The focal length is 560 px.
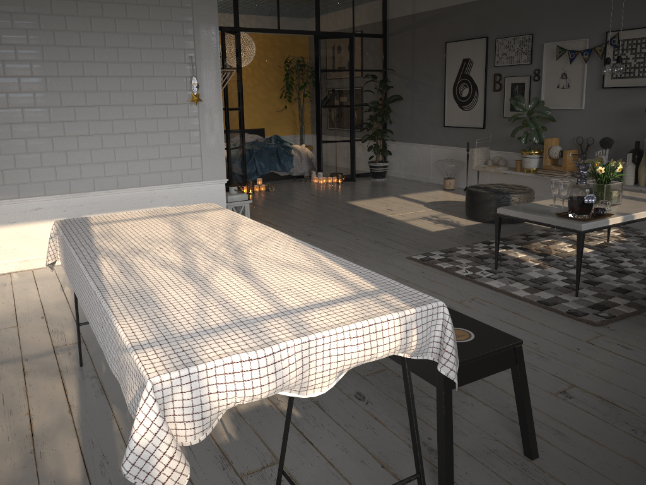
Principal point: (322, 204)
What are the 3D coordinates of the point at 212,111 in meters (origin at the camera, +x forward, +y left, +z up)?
(5.21, 1.03, 0.87)

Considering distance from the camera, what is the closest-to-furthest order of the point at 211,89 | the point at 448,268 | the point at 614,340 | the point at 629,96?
the point at 614,340 → the point at 448,268 → the point at 211,89 → the point at 629,96

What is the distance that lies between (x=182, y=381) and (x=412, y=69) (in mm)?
8370

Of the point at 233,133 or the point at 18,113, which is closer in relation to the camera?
the point at 18,113

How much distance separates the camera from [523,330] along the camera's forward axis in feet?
10.6

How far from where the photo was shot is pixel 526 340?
3.11m

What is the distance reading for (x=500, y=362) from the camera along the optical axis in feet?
6.57

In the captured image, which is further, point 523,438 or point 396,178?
point 396,178

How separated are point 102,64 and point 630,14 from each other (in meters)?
5.29

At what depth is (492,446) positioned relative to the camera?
2.17 m

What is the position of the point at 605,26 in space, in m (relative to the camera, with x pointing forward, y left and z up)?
(6.13, -3.11, 1.95)

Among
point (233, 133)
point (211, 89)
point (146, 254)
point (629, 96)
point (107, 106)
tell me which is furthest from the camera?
point (233, 133)

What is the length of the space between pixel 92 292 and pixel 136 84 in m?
3.47

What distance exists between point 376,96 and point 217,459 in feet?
26.3

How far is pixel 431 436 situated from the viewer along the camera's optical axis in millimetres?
2244

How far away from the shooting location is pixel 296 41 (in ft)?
37.8

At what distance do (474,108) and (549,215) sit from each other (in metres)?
4.24

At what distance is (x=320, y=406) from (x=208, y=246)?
35.6 inches

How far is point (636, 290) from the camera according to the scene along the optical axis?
3788 millimetres

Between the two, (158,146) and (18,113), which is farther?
(158,146)

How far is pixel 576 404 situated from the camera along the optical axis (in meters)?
2.45

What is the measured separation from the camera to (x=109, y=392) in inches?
104

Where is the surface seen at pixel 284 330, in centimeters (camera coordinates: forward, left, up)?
(137, 9, -31)
